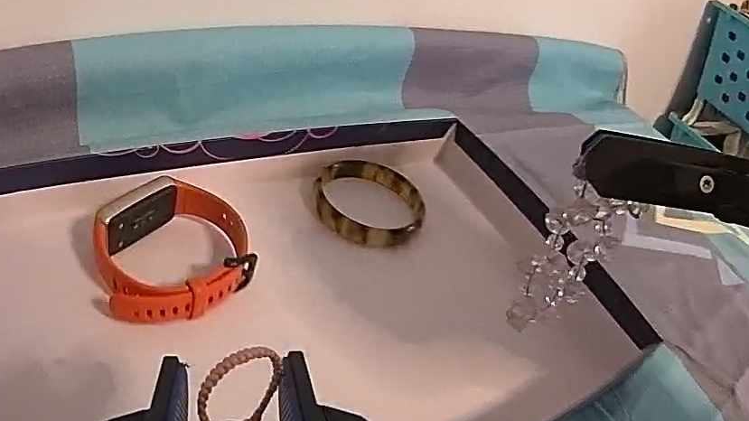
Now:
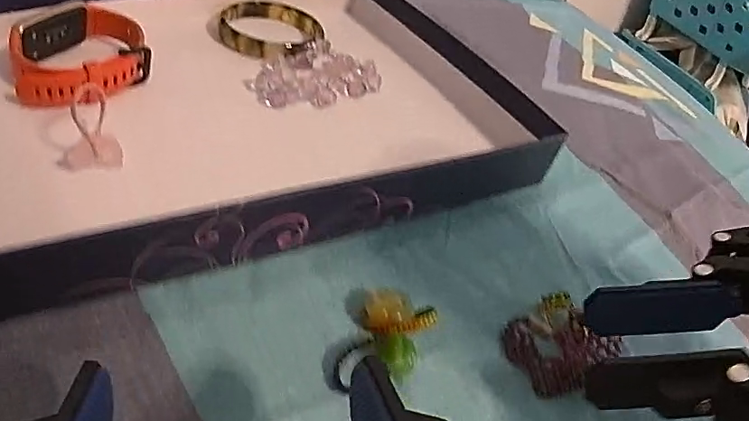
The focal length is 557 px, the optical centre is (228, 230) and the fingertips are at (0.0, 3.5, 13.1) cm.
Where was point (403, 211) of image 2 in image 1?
out of view
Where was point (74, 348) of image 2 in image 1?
out of view
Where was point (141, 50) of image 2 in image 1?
[246, 256]
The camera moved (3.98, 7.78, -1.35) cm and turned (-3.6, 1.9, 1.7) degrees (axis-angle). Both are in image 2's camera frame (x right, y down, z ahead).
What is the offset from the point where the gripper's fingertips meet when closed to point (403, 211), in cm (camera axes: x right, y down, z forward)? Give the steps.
Match in image 1: out of view, so can't triangulate
Depth by eye: about 20.4 cm
Right of the camera: about 6.6 cm
Down from the camera: about -0.7 cm
Offset = (right, down, depth) - fingertips = (6.6, -0.7, 20.4) - (0.0, 3.5, 13.1) = (6.6, -4.2, 7.3) cm
Between the fingers? no
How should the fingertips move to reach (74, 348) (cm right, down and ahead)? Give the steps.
Match in image 1: out of view, so can't triangulate
Depth by eye: about 15.7 cm
Right of the camera: about -4.5 cm
Down from the camera: about 3.5 cm
Offset = (right, down, depth) - fingertips = (-4.5, 3.5, 15.7) - (0.0, 3.5, 13.1) = (-4.5, 0.0, 2.6) cm
Between the fingers? no
